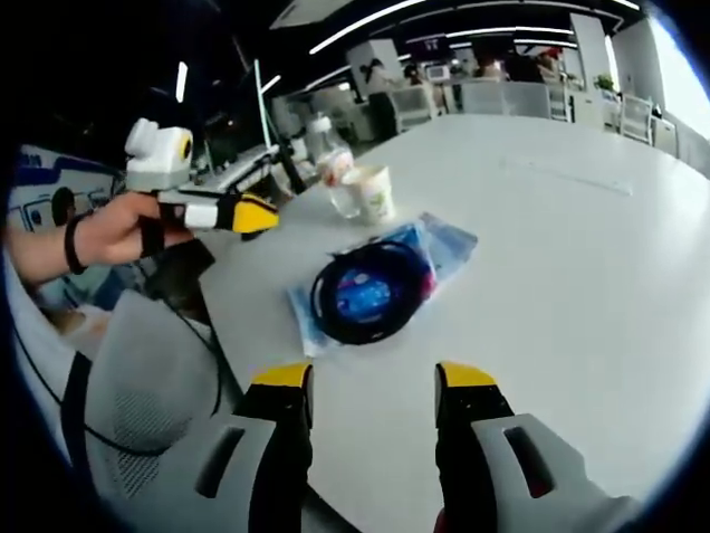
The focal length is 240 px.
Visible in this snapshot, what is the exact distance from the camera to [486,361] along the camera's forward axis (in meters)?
0.160

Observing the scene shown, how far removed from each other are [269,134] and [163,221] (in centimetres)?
39.1

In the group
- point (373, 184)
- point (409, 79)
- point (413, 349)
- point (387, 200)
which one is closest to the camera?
point (413, 349)

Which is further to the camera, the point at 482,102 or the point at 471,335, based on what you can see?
the point at 482,102

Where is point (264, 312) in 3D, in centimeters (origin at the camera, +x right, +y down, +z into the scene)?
(-12.4, 6.3, 30.3)

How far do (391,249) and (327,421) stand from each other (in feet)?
0.603

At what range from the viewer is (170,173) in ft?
0.539

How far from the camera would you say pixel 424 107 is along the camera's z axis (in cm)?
204.4

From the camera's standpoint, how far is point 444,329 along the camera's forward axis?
199 millimetres

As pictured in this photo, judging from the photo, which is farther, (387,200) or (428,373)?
(387,200)

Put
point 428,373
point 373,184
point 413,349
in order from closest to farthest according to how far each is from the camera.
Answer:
point 428,373
point 413,349
point 373,184

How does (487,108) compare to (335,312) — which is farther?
(487,108)

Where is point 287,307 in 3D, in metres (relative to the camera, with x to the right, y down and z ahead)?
(-0.087, 0.053, 0.294)

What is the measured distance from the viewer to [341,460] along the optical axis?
0.139 metres

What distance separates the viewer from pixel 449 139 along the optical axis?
59.5 cm

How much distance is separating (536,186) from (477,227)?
0.168m

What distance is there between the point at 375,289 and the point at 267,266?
0.226 metres

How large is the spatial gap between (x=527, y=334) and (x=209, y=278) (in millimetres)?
553

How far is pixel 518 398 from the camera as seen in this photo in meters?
0.126

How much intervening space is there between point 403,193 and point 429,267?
0.763 ft

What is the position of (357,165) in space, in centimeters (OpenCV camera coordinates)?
(0.6, -28.7, 63.4)

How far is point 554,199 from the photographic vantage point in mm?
258

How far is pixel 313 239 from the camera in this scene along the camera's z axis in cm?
40.0
